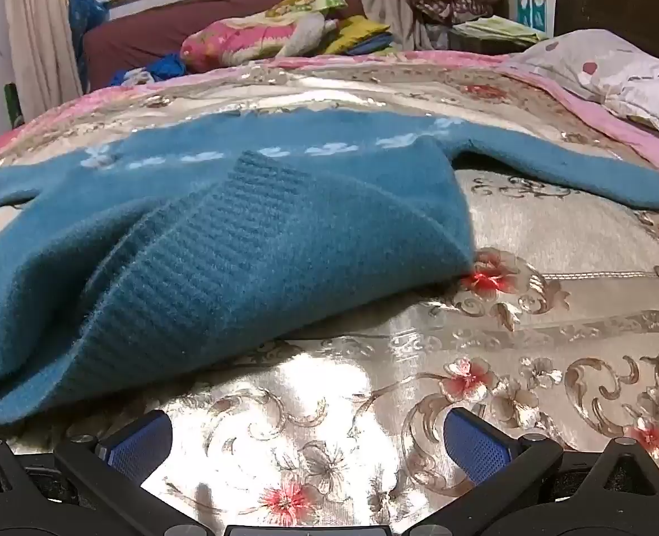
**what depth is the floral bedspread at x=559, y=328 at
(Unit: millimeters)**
220 millimeters

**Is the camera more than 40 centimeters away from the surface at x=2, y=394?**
No

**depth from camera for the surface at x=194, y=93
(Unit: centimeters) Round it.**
83 centimeters

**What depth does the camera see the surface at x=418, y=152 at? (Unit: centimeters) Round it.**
36 centimeters

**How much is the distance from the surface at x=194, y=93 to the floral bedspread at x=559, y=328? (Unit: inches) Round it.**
34 inches

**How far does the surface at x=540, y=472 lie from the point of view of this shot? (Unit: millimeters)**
69 millimeters

